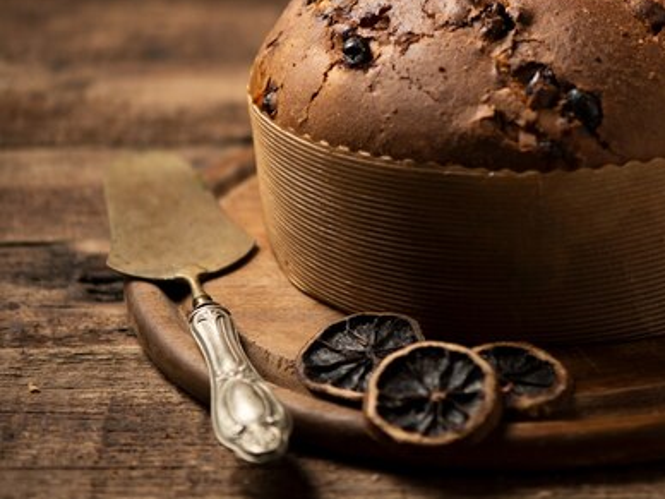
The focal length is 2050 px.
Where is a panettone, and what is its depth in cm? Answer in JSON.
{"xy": [547, 119], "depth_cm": 71.3}
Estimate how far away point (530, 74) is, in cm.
71.9
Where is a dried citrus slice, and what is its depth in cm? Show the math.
Position in the image: (434, 395)
Opposite edges: (365, 396), (499, 393)
Size in pixels = √((499 - 365)² + (396 - 393)²) = 134 px
Physical size ≈ 4.5 cm
Depth = focal length × physical size / size in pixels = 2050 × 4.5 / 134 = 68.8 cm
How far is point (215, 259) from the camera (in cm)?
80.1
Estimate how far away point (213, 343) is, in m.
0.738
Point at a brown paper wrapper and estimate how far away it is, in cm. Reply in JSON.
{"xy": [549, 234], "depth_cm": 72.1}
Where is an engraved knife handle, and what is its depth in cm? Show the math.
Position in the image: (239, 390)
Opposite edges: (199, 299), (268, 460)
Size in pixels = √((268 - 199)² + (460 - 299)²) = 175 px
Physical size ≈ 6.0 cm
Depth = focal length × physical size / size in pixels = 2050 × 6.0 / 175 = 70.3 cm
